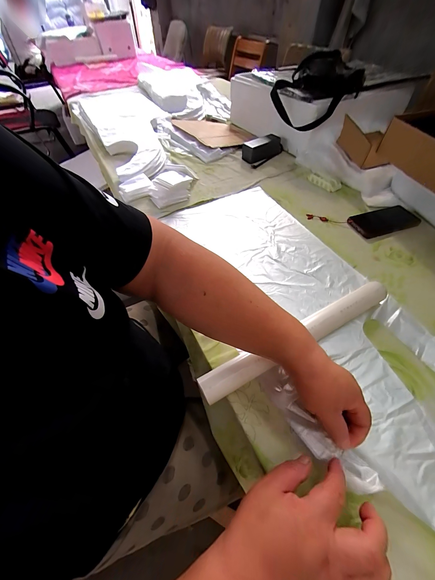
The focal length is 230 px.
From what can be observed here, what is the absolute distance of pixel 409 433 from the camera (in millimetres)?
306

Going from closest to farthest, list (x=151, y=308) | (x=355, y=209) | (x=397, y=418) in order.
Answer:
(x=397, y=418) < (x=151, y=308) < (x=355, y=209)

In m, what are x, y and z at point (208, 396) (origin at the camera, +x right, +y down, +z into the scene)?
(-0.013, 0.145, 0.313)

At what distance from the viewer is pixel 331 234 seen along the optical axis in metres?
0.561

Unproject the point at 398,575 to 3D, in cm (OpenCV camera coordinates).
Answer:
(18.0, 28.4, 22.9)

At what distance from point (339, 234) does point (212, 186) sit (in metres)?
0.388

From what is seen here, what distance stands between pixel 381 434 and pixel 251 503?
198 mm

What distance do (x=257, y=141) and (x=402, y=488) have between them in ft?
2.903

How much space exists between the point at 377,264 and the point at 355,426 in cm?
34.9

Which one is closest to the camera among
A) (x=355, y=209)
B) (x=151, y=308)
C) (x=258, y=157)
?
(x=151, y=308)

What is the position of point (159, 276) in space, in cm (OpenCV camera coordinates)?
(-6.7, -1.6, 26.4)

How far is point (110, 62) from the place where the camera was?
1765 mm

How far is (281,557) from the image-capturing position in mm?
197

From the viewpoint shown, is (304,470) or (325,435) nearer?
(304,470)

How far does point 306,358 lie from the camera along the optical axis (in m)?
0.260

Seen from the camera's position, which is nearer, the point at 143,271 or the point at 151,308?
the point at 143,271

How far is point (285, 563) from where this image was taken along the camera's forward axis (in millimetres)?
196

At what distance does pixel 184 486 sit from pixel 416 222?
75.1cm

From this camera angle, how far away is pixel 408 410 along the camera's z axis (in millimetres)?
323

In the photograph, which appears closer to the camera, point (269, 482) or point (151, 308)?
point (269, 482)

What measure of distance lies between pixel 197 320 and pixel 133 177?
0.602m

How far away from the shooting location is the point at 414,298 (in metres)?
0.433

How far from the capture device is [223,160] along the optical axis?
0.804 meters
